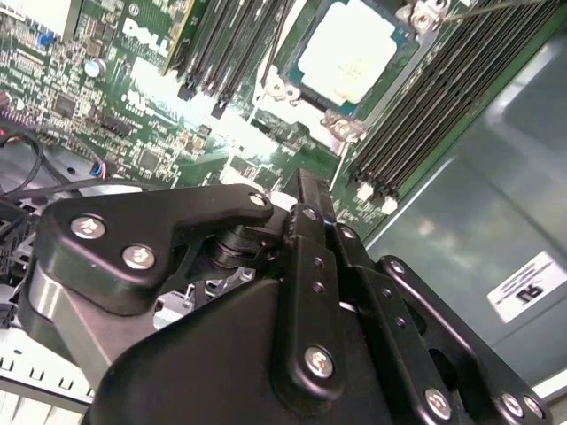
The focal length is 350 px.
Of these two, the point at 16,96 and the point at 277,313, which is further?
the point at 16,96

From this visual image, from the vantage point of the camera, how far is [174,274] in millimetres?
96

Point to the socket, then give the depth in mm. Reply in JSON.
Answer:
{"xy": [282, 88], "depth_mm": 207}

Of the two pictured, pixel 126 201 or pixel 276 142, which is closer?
pixel 126 201

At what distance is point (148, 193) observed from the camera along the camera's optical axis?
0.292 feet

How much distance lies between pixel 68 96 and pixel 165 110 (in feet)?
0.198

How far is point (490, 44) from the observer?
0.643 ft

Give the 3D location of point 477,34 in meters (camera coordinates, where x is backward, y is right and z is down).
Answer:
(-0.193, 0.109, -0.099)

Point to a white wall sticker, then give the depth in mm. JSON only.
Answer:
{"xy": [527, 287], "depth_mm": 144}

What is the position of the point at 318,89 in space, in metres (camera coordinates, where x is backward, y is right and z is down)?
(-0.206, 0.021, -0.071)

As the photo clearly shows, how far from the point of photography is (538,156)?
0.558 ft

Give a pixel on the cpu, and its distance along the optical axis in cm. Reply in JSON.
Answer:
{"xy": [350, 53], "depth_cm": 19.4}

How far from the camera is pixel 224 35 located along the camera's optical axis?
0.195 meters

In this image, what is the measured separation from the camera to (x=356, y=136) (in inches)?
8.80

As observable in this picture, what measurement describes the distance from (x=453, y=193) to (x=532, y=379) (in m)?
0.114

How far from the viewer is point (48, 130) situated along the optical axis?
0.752 feet

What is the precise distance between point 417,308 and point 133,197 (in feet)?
0.285

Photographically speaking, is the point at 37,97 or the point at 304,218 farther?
the point at 37,97

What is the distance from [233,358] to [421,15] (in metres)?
0.199

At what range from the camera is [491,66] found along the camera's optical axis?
20.2 cm
